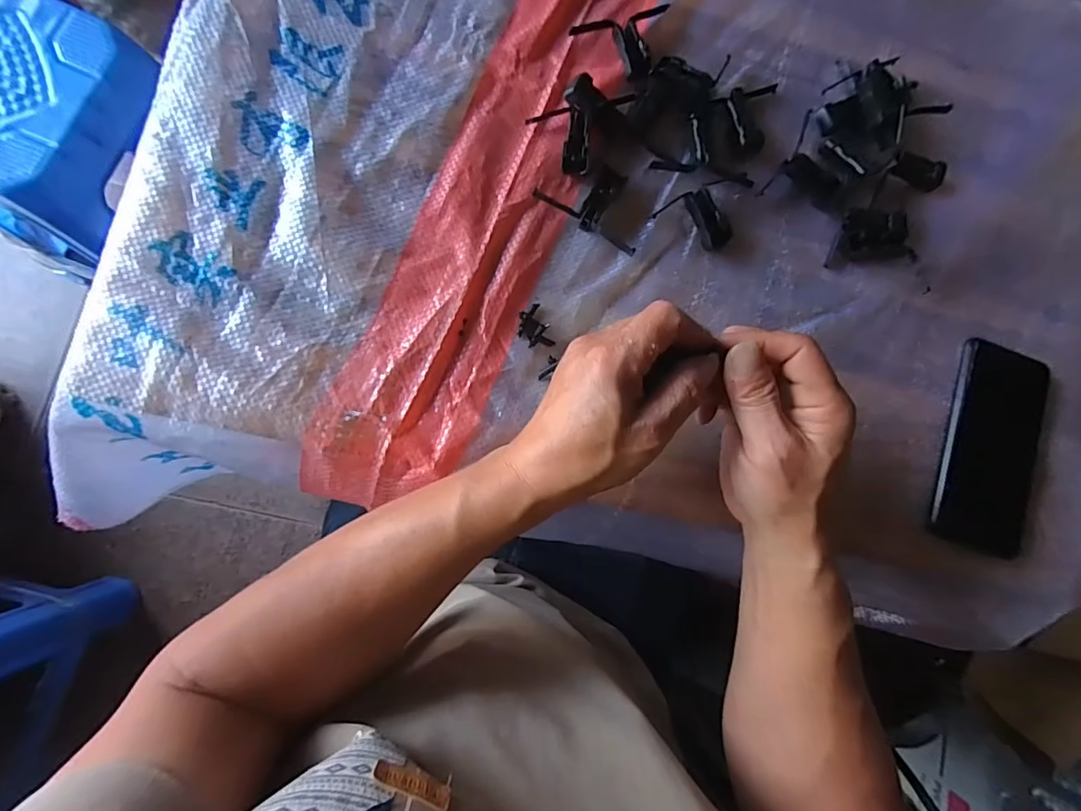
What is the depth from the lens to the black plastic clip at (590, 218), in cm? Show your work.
Edges: (532, 194), (635, 249)
Actual size parallel to the image plane ≈ 8.5 cm
Size in the image = √((635 − 532)² + (249 − 194)²) = 117 px
Focal length ≈ 480 px
Distance from the camera = focal length × actual size ÷ size in the image = 480 × 8.5 ÷ 117 = 34.9 cm
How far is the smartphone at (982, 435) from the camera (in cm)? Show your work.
Edges: (1011, 349), (970, 549)
Actual size parallel to the image plane ≈ 16.1 cm
Size in the image = √((1011 − 970)² + (549 − 349)²) = 204 px
Distance from the camera = focal length × actual size ÷ size in the image = 480 × 16.1 ÷ 204 = 37.9 cm
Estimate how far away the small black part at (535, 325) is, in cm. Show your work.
Edges: (532, 303), (551, 347)
Actual size parallel to the image plane ≈ 3.3 cm
Size in the image = √((551 − 532)² + (347 − 303)²) = 48 px
Distance from the camera = focal length × actual size ÷ size in the image = 480 × 3.3 ÷ 48 = 33.0 cm
